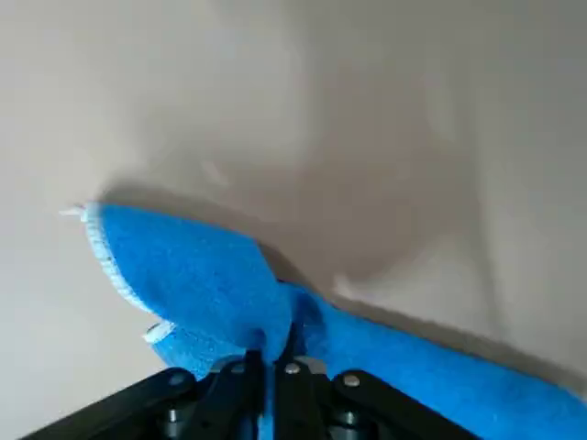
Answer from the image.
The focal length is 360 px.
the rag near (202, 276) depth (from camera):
13.2 centimeters
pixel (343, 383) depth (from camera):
10.2 centimeters
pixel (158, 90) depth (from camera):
13.2 centimeters
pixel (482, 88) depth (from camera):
11.5 centimeters
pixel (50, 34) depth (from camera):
13.2 centimeters
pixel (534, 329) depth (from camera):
14.5 centimeters
